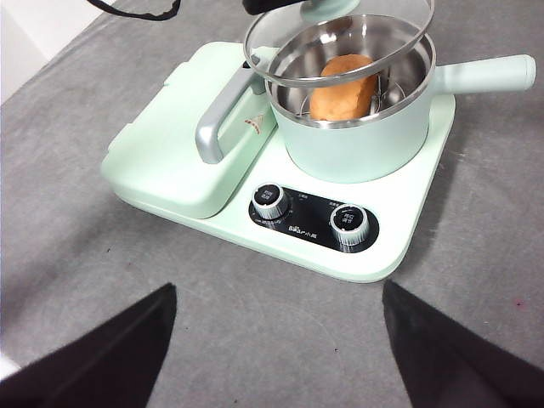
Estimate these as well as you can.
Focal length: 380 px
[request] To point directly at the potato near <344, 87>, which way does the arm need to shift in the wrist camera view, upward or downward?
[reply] The answer is up.
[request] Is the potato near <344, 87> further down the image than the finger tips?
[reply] No.
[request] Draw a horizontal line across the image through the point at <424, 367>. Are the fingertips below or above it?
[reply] In the image, the fingertips are above the point at <424, 367>.
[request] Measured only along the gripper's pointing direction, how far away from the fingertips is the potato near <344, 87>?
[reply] The potato near <344, 87> is 10.4 inches ahead.
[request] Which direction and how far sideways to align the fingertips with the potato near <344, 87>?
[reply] Around 2.4 inches to the right.
